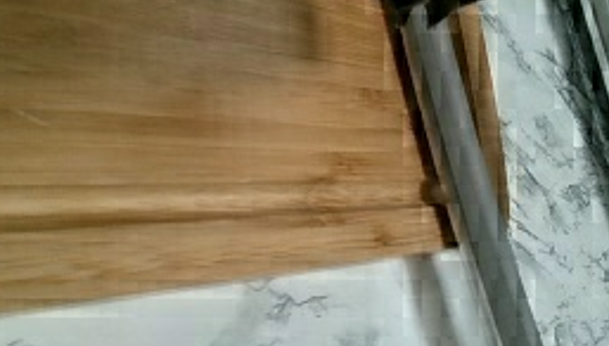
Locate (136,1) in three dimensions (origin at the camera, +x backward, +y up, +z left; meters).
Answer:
(-0.179, 0.043, 0.042)

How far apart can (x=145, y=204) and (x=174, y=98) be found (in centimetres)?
2.9

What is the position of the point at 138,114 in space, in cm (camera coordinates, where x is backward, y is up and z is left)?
(-17.1, 1.4, 3.9)

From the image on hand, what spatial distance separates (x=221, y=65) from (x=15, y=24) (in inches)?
2.18

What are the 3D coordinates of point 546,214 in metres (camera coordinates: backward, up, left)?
(-0.339, -0.019, -0.110)

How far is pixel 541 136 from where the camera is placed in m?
0.35

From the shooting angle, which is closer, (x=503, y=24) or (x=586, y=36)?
(x=503, y=24)

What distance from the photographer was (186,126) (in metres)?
0.18

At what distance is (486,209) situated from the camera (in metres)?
0.23

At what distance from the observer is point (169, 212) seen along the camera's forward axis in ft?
0.56

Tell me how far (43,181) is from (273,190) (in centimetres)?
6.3

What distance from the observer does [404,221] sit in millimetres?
230

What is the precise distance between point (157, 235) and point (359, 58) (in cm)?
10.0

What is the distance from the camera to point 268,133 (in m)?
0.20

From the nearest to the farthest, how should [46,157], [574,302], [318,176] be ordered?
[46,157]
[318,176]
[574,302]

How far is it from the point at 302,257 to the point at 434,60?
0.288 ft

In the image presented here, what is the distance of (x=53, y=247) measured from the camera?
0.15 meters

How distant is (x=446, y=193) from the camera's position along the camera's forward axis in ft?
0.79

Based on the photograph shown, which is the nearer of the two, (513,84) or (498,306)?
(498,306)

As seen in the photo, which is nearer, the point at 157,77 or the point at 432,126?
the point at 157,77

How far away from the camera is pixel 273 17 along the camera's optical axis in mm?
212

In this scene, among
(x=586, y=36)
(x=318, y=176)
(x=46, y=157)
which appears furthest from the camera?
(x=586, y=36)
